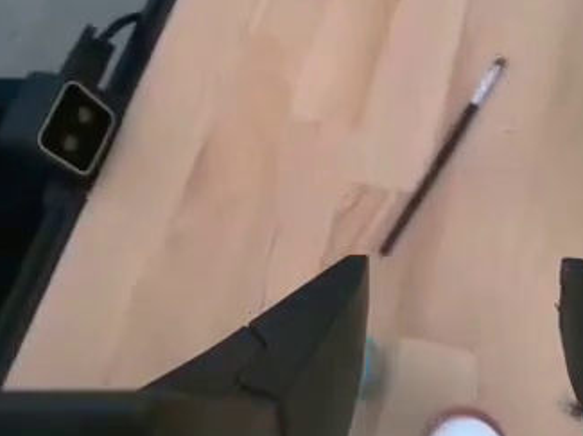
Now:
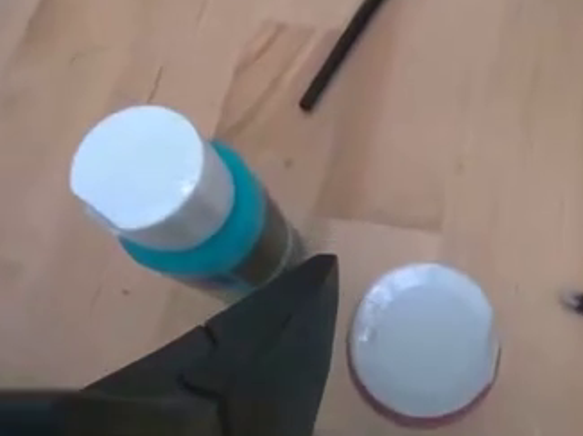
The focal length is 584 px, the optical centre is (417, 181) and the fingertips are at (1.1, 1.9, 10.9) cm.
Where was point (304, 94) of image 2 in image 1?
[383, 241]
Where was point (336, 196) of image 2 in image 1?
[404, 323]
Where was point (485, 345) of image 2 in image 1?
out of view
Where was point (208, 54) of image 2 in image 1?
[314, 207]
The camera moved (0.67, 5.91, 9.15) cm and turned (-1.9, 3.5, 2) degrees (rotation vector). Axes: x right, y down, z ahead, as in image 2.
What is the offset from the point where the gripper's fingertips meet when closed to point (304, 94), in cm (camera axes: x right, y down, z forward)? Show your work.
In image 1: (383, 241)
Lens distortion: small
With the camera's turn undone = (383, 241) rotated by (1.9, -3.5, -2) degrees = (349, 224)
Disparity in y = 224 − 94 = 130 px
Pixels from centre = 224 − 181 = 43 px
Depth = (focal length × move down − pixels from centre × move ahead) ÷ disparity = (584 × 5.91 − 43 × 9.15) ÷ 130 = (3451.44 − 393.45) ÷ 130 = 3057.99 ÷ 130 = 23.5 cm
Right of the camera = (x − centre x) × depth ÷ focal length = (304 − 417) × 23.5 ÷ 584 = -4.5 cm
Down from the camera = (y − centre y) × depth ÷ focal length = (94 − 181) × 23.5 ÷ 584 = -3.5 cm
From the fingertips = (right, down, depth) − fingertips = (-4.5, -3.5, 23.5) − (1.1, 1.9, 10.9) = (-5.6, -5.4, 12.6) cm
Is that point where the fingertips would close? no
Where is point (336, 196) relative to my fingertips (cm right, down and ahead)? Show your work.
In image 1: (404, 323)
Lens distortion: small
With the camera's turn undone = (404, 323) rotated by (1.9, -3.5, -2) degrees = (373, 304)
Disparity in y = 304 − 196 = 108 px
Pixels from centre = 304 − 181 = 123 px
Depth = (focal length × move down − pixels from centre × move ahead) ÷ disparity = (584 × 5.91 − 123 × 9.15) ÷ 108 = (3451.44 − 1125.45) ÷ 108 = 2325.99 ÷ 108 = 21.5 cm
Right of the camera = (x − centre x) × depth ÷ focal length = (336 − 417) × 21.5 ÷ 584 = -3.0 cm
Down from the camera = (y − centre y) × depth ÷ focal length = (196 − 181) × 21.5 ÷ 584 = 0.6 cm
From the fingertips = (right, down, depth) − fingertips = (-3.0, 0.6, 21.5) − (1.1, 1.9, 10.9) = (-4.1, -1.3, 10.6) cm
Is that point where the fingertips would close? no
